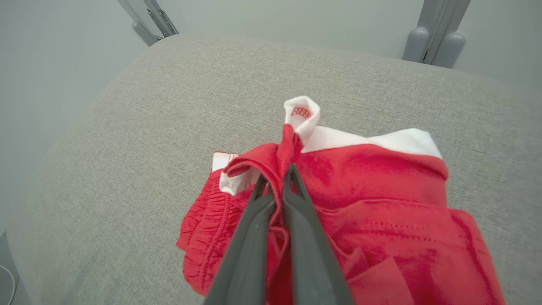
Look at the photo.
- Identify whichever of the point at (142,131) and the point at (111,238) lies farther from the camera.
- The point at (142,131)
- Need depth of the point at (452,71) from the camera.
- About 9.1 in
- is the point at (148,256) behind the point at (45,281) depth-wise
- No
